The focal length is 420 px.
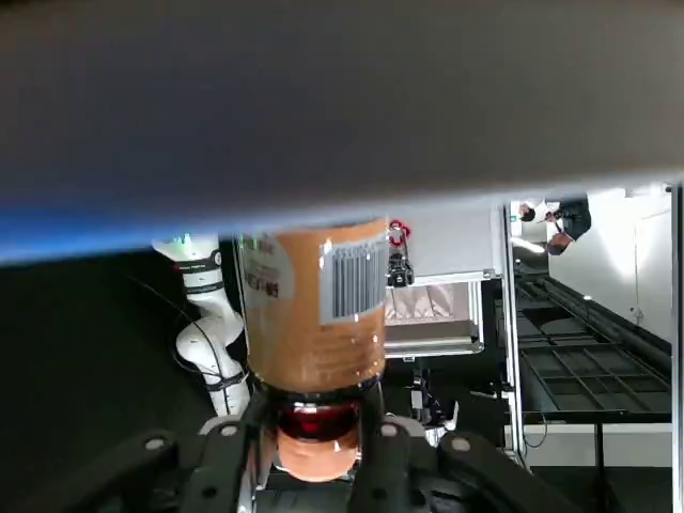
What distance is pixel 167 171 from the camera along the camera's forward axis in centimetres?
7.6

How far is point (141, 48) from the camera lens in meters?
0.07

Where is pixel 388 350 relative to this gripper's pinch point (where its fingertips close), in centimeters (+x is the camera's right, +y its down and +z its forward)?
(8.7, 10.3, 57.4)

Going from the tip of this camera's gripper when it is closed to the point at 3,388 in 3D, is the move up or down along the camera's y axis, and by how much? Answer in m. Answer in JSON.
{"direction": "down", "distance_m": 0.185}

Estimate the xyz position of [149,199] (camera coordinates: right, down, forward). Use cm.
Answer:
(-3.6, -1.2, 7.6)

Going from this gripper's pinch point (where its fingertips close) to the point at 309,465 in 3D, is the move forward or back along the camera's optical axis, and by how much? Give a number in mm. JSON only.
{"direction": "back", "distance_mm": 29}

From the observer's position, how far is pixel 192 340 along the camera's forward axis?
1.16m

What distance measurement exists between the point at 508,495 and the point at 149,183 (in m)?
0.09

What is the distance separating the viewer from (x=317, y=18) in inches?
2.79

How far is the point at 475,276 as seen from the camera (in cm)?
49.8

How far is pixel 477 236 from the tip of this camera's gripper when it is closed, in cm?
38.1

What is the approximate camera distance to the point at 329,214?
8.0cm

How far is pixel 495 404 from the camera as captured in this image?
5.821ft

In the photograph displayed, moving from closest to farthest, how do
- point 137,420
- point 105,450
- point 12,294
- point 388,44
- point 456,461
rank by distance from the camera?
point 388,44 → point 456,461 → point 12,294 → point 105,450 → point 137,420

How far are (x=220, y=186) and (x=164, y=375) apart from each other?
122.3 cm

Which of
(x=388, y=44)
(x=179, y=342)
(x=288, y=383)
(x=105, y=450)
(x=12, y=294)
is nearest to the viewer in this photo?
(x=388, y=44)

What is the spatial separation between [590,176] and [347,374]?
80mm

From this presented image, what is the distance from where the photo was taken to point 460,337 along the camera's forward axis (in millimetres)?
717

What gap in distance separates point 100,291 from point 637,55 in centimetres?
115.2

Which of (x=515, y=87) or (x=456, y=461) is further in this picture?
(x=456, y=461)

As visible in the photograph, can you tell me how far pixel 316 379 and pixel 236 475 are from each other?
0.04 m

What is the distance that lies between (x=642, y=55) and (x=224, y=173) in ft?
0.25

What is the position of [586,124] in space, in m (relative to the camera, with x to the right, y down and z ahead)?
(0.044, -0.025, 0.075)

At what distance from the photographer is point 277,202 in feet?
0.25

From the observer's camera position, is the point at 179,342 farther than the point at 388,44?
Yes

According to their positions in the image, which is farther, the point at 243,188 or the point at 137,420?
the point at 137,420

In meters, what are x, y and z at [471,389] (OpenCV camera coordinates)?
(0.551, 0.548, 1.780)
